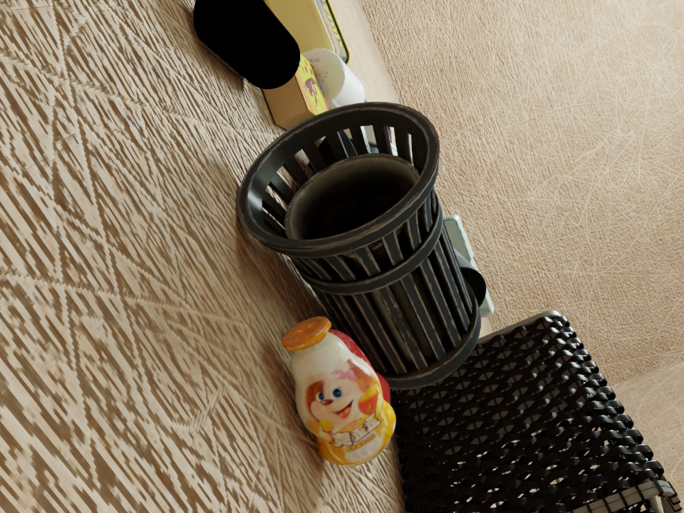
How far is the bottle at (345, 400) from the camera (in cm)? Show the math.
Opposite edges: (297, 323), (375, 457)
Actual span ≈ 11.3 cm
Apparent span = √((375 − 297)² + (457 − 323)²) = 155 px
Focal length ≈ 650 px
Depth = focal length × actual span / apparent span = 650 × 11.3 / 155 = 47.4 cm
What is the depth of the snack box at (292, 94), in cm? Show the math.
Opposite edges: (301, 57), (327, 110)
Actual span ≈ 6.9 cm
Apparent span = √((327 − 301)² + (110 − 57)²) = 59 px
Depth = focal length × actual span / apparent span = 650 × 6.9 / 59 = 76.0 cm
